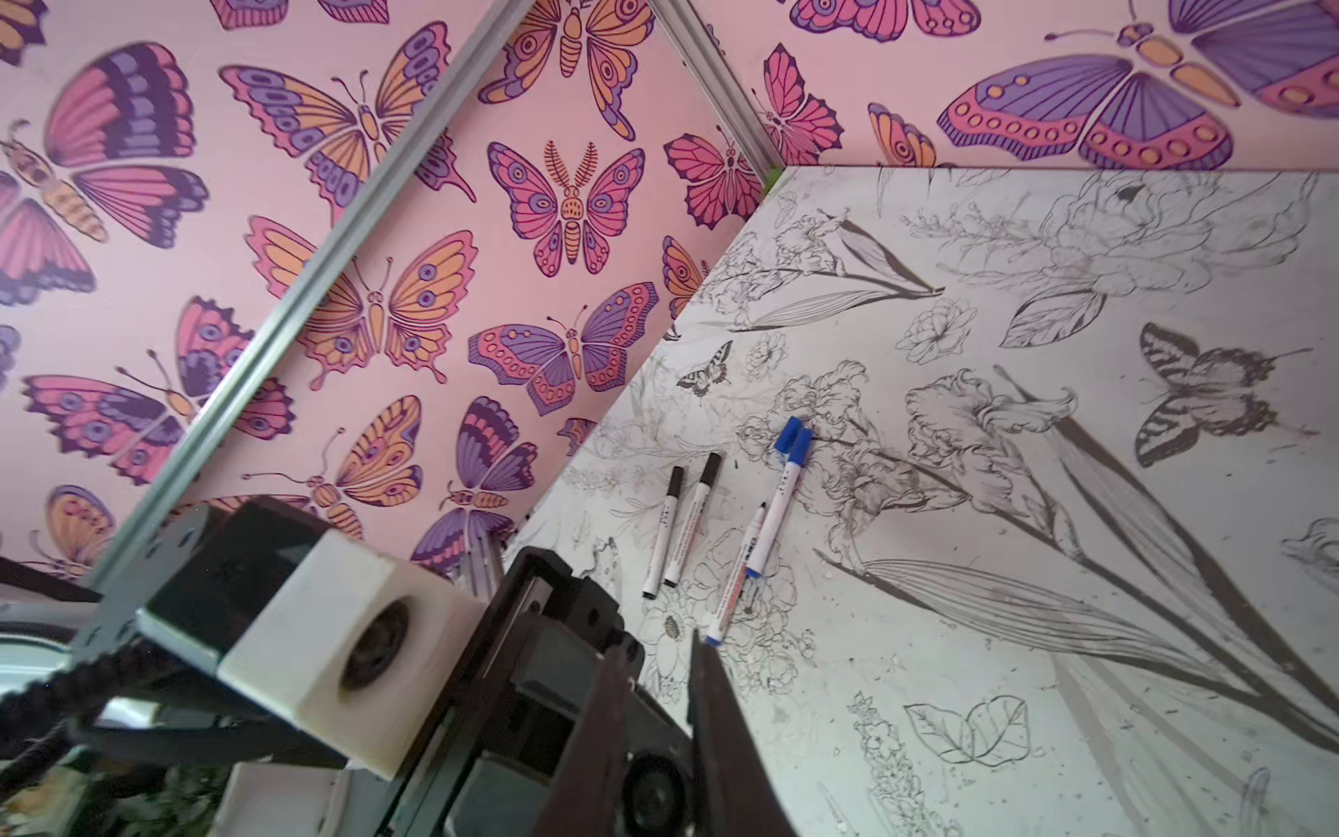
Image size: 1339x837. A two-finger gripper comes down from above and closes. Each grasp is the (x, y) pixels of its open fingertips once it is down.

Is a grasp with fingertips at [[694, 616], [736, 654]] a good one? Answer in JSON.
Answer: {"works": false, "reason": "off_balance"}

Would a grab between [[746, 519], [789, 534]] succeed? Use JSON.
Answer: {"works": true}

